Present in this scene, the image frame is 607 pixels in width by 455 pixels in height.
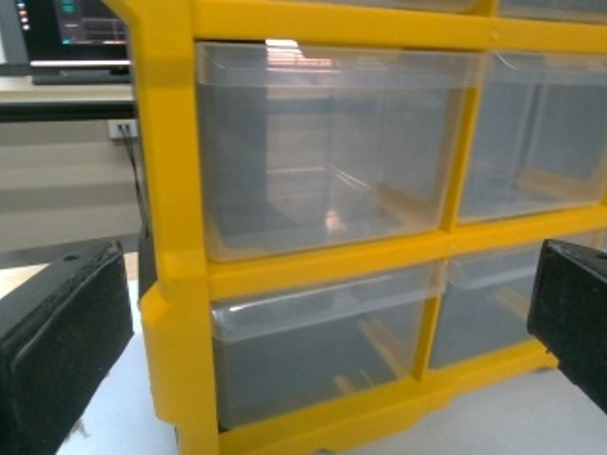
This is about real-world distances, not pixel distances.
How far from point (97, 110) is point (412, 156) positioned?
3.212ft

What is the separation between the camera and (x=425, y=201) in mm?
195

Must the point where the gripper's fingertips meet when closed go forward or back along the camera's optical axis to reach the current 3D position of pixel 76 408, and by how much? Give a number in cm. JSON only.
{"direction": "back", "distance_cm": 4.3}

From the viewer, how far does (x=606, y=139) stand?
22.9 cm

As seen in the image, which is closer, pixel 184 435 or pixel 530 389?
pixel 184 435

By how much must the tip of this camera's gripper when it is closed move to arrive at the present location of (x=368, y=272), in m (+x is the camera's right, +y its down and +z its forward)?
(0.024, 0.013, 0.074)

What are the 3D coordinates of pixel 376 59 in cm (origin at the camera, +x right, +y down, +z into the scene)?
(2.6, -6.1, 15.0)

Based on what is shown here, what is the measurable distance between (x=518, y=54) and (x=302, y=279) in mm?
132

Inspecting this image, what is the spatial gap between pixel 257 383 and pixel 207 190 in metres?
0.10

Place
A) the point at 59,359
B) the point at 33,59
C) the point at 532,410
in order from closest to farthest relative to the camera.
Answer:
the point at 59,359
the point at 532,410
the point at 33,59

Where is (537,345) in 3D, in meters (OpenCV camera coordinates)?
(0.155, 0.078, 0.276)

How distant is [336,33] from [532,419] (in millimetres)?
248

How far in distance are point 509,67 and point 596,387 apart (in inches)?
5.59

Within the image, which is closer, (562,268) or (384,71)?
(562,268)

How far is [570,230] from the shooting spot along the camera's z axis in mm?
238

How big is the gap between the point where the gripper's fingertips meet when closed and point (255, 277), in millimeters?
57

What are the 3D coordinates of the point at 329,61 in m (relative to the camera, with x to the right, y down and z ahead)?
(0.009, -0.058, 0.143)

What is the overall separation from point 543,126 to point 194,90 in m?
0.17

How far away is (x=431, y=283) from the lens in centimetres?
20.1

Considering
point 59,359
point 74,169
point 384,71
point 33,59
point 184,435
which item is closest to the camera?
point 59,359

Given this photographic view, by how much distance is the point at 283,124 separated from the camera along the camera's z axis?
0.15 m

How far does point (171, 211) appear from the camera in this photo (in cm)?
13.9

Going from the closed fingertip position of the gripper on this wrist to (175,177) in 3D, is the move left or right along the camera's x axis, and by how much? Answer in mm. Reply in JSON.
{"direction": "left", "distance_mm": 48}

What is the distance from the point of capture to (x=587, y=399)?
0.27 meters

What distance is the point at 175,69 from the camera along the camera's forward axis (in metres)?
0.12

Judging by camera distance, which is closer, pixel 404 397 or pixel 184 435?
pixel 184 435

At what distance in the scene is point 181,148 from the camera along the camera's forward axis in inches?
5.23
